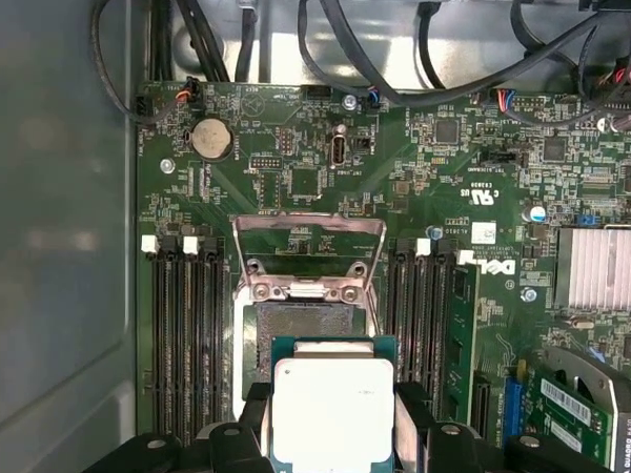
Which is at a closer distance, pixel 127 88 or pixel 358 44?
pixel 358 44

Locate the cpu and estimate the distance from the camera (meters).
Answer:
[333,412], 0.149 meters

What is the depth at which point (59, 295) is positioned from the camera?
15.8 cm

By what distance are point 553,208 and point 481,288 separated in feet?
0.193

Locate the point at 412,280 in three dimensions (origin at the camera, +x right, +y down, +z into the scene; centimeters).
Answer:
(5.2, 2.3, 22.3)

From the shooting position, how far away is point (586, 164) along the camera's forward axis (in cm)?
22.6

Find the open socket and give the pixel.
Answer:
[302, 333]

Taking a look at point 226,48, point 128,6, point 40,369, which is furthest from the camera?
point 226,48

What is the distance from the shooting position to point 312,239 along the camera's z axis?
225mm

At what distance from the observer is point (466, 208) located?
22.6 cm

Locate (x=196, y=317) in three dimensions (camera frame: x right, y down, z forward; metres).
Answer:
(-0.064, 0.044, 0.224)

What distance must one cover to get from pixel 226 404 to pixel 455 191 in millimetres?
171

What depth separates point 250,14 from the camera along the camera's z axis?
0.231 metres

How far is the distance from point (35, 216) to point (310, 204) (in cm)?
12.6

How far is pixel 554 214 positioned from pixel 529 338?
70 millimetres

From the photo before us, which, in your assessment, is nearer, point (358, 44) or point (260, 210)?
point (358, 44)

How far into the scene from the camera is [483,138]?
225 millimetres

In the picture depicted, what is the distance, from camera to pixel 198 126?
214 millimetres

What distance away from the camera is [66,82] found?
0.519 feet
